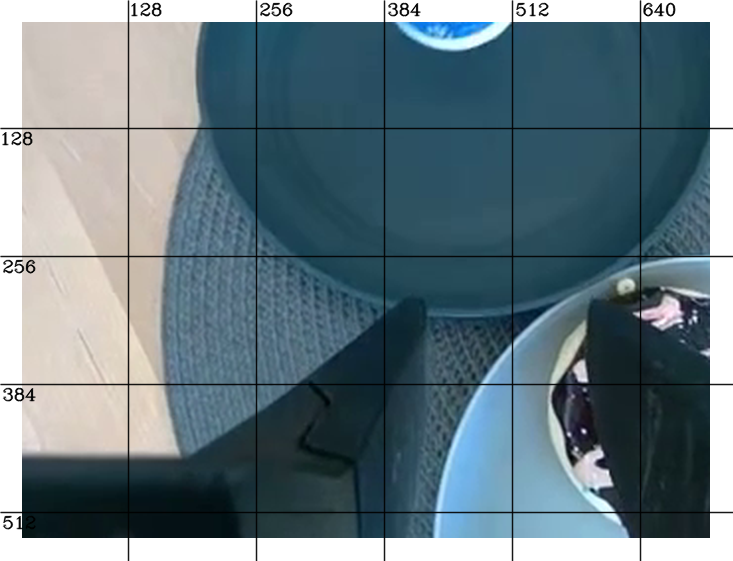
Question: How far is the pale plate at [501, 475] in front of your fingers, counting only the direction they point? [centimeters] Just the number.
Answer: 8.3

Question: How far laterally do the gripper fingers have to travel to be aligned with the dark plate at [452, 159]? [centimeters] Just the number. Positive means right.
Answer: -0.9

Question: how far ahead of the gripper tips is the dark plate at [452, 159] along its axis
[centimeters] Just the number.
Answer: 15.2

